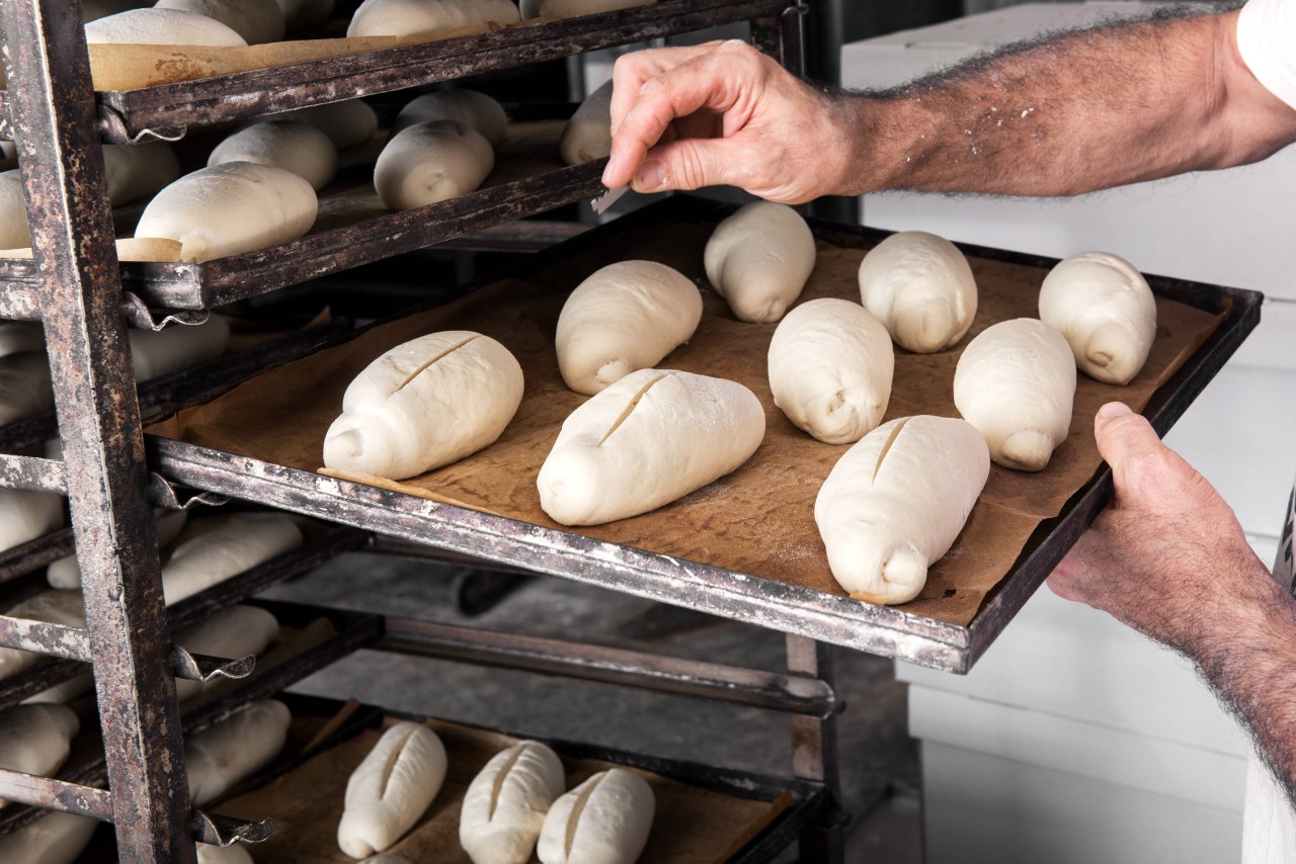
**I'd like to know the width of the unbaked bread roll at (648,444). Measure in centimeters. Answer in JSON.**
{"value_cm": 7}

**Measure the unbaked bread roll at (648,444) to the baking tray at (714,514), straight line. Measure in centimeters. Answer in JSON.**
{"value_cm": 6}

**Actual length of the unbaked bread roll at (648,444), please. Measure in centimeters. Answer in JSON.**
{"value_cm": 13}

